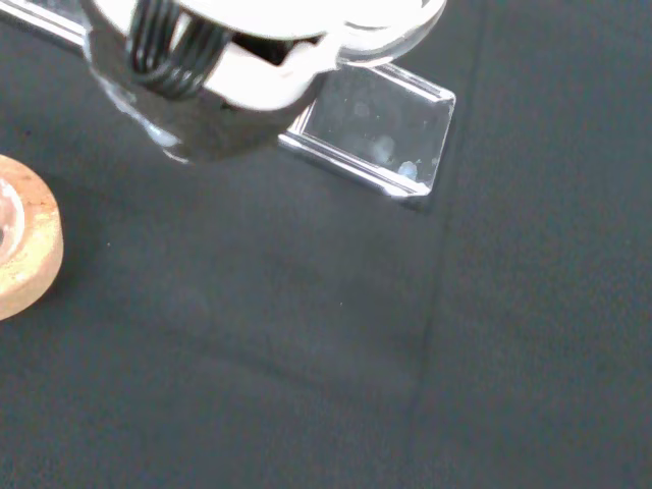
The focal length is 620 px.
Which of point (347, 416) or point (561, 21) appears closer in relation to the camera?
point (347, 416)

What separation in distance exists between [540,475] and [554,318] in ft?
0.325

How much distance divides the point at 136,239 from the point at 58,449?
0.358 feet

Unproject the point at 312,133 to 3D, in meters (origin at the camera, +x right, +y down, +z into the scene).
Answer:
(-0.011, -0.072, 0.400)

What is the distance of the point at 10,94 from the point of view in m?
0.346

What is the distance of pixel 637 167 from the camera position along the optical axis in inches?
19.17

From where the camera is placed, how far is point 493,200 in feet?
1.395

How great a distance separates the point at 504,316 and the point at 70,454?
0.252m

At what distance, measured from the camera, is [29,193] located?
0.294 m

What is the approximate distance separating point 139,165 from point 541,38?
35.5 cm

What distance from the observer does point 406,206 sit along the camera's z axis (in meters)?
0.400

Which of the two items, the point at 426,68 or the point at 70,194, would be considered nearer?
the point at 70,194

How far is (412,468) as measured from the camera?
32.5 centimetres

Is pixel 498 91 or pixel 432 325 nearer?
pixel 432 325

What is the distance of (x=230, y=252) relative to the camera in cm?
34.6

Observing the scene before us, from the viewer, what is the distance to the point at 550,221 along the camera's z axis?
43.3cm

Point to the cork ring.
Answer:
(22, 251)

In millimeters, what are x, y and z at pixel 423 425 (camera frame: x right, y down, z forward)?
(51, 97, 337)
